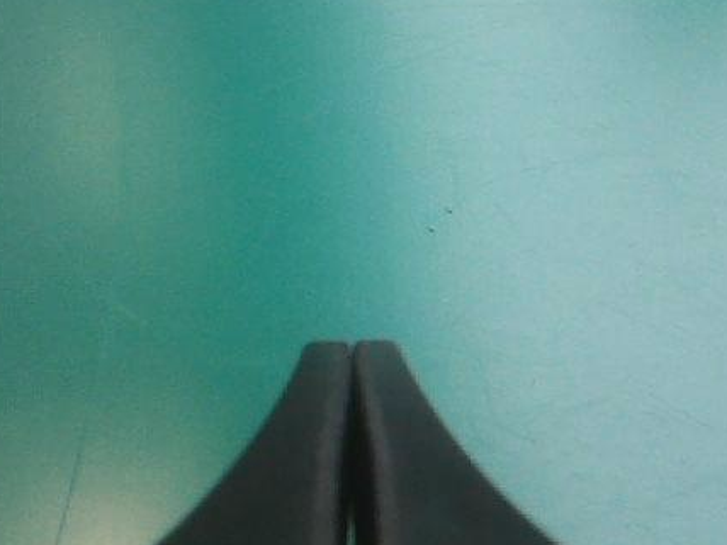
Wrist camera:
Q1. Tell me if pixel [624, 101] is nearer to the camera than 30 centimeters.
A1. no

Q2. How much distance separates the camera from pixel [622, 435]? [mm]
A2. ~390 millimeters

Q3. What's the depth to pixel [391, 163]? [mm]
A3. ~434 millimeters

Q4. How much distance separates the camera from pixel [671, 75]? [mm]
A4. ~429 millimeters

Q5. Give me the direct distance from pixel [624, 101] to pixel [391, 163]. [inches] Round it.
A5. ~5 inches

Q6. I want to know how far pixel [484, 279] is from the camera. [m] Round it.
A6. ~0.41 meters

